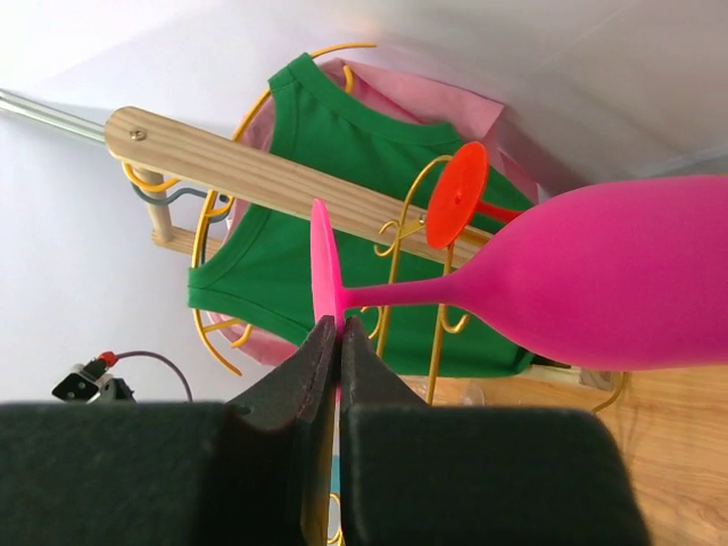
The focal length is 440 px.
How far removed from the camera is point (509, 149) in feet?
1.964

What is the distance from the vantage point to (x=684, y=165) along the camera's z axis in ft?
1.721

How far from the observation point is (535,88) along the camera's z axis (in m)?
0.468

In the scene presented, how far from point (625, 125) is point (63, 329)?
0.997 metres

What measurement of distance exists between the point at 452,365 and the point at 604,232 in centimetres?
43.9

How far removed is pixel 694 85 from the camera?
0.411 meters

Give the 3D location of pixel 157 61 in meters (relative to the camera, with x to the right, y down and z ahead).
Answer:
(-0.283, -0.290, 0.611)

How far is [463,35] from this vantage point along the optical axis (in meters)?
0.422

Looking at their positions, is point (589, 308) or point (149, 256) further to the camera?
point (149, 256)

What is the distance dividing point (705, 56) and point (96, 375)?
73.1cm

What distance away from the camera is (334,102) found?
451 millimetres

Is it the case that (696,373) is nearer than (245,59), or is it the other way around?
(696,373)

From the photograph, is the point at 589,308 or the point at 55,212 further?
the point at 55,212

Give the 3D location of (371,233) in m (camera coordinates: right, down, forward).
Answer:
(0.011, -0.037, 0.446)

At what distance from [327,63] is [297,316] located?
0.273 m

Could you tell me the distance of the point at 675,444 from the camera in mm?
440

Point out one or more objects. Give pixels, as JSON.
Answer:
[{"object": "pink wine glass", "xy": [614, 279]}]

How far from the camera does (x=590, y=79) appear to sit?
1.427 ft
